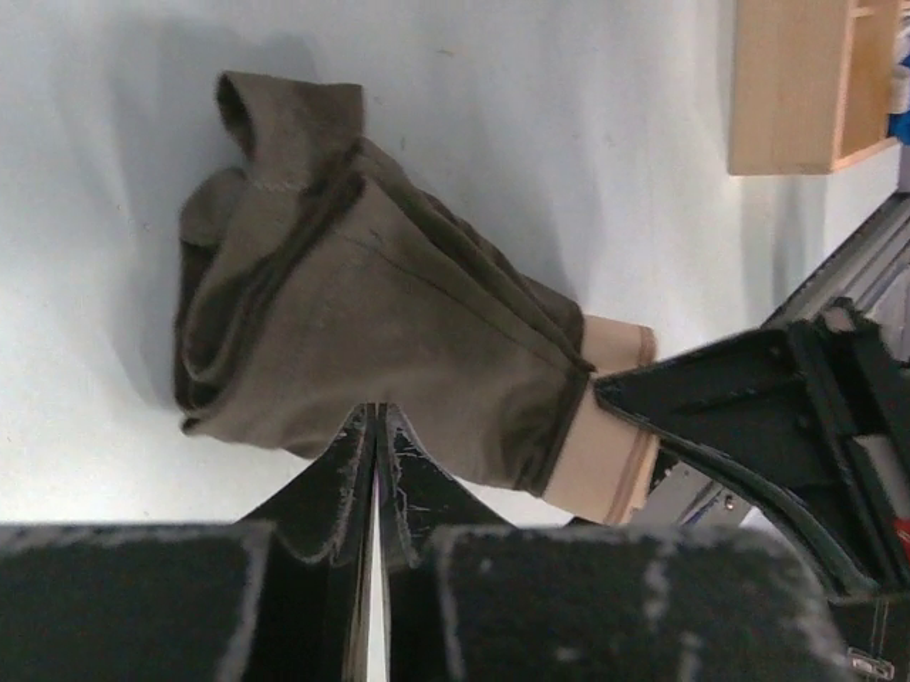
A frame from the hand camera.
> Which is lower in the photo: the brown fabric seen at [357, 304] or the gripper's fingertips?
the gripper's fingertips
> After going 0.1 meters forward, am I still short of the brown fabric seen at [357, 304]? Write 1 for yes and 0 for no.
0
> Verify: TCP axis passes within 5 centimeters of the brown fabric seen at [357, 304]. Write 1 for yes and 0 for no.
1
